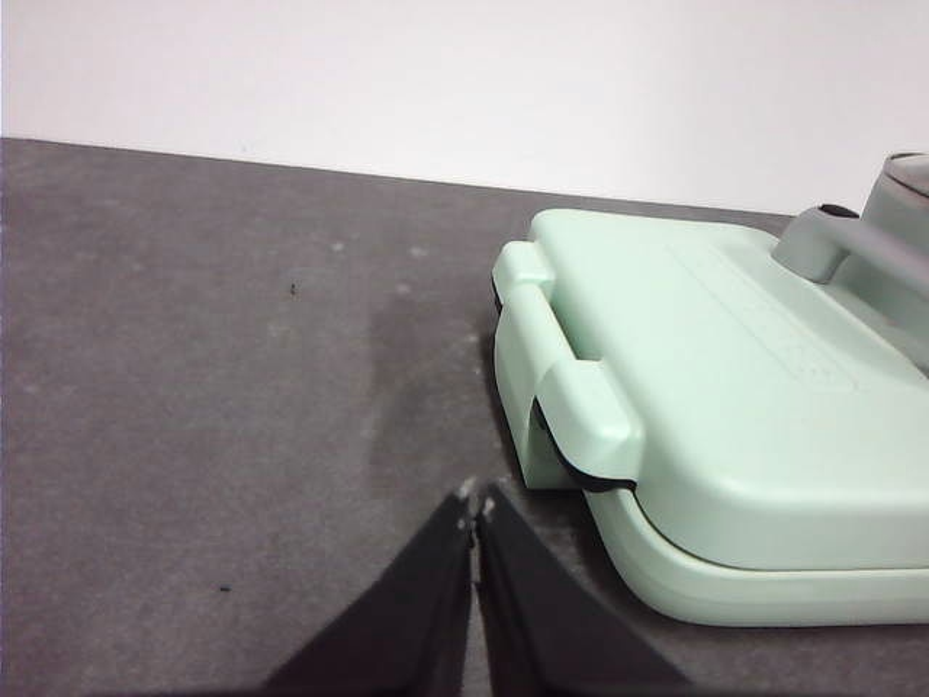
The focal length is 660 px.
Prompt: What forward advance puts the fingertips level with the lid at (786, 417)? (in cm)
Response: 9.8 centimeters

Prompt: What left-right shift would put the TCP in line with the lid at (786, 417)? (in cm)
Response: right: 11.1 centimeters

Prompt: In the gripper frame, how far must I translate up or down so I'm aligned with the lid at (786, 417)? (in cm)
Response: down: 3.4 centimeters

